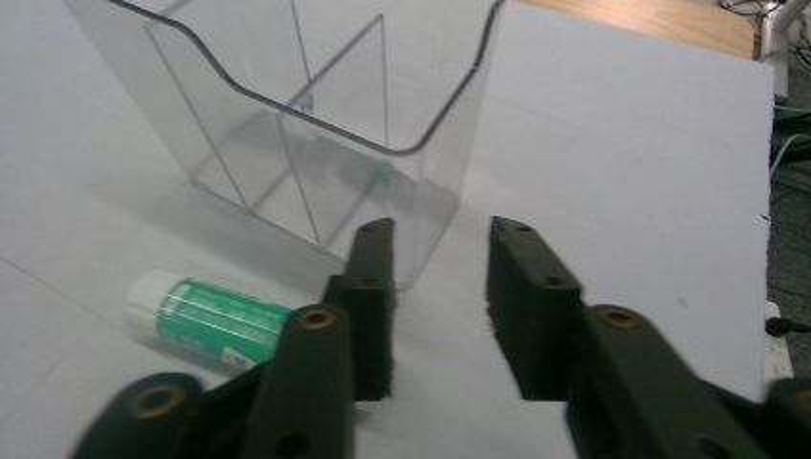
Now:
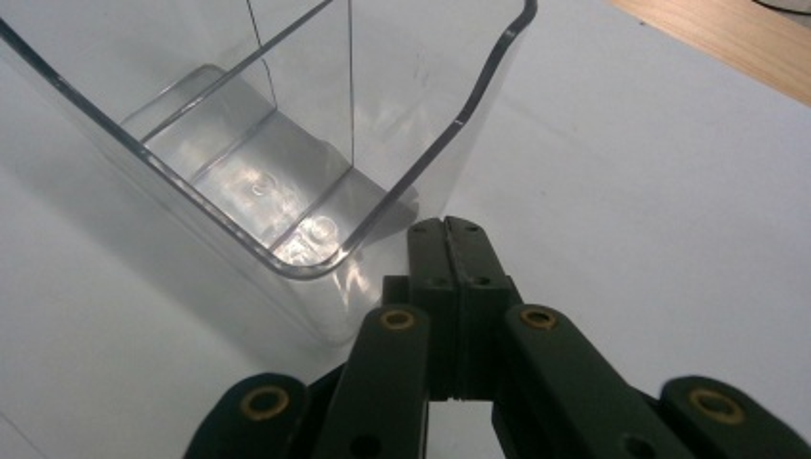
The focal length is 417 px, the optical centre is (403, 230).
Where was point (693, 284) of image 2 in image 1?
[509, 132]
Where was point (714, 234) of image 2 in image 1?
[524, 102]
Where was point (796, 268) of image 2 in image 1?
[585, 113]
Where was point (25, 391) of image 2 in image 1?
[40, 258]
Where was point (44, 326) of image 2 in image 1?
[50, 222]
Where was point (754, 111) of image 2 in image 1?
[551, 29]
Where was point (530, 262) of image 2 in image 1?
[389, 138]
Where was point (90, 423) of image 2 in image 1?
[85, 270]
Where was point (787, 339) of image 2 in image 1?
[579, 154]
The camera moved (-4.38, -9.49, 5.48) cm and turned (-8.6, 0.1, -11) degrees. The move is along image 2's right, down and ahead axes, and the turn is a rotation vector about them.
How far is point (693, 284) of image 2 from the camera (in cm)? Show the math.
Same point in image 1: (509, 132)
Lens distortion: small
Corrected for the turn = (509, 132) rotated by (8.6, -0.1, 11) degrees = (537, 87)
Parallax in y = 87 − 284 = -197 px
Pixels from centre = 87 − 230 = -143 px
Depth = (focal length × move down − pixels from centre × move ahead) / parallax = (417 × (-9.49) − (-143) × 5.48) / (-197) = (-3957.33 − (-783.64)) / (-197) = -3173.69 / (-197) = 16.1 cm
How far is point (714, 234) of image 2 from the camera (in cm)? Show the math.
Same point in image 1: (524, 102)
Lens distortion: small
Corrected for the turn = (524, 102) rotated by (8.6, -0.1, 11) degrees = (560, 58)
Parallax in y = 58 − 234 = -176 px
Pixels from centre = 58 − 230 = -172 px
Depth = (focal length × move down − pixels from centre × move ahead) / parallax = (417 × (-9.49) − (-172) × 5.48) / (-176) = (-3957.33 − (-942.56)) / (-176) = -3014.77 / (-176) = 17.1 cm
